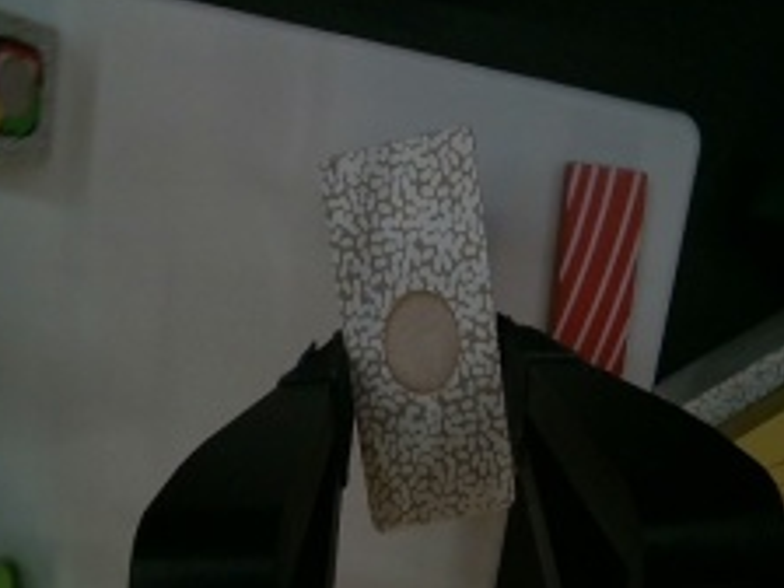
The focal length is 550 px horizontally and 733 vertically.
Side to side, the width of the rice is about 35 millimetres.
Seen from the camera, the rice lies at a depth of 126 millimetres.
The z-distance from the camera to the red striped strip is 189 millimetres.
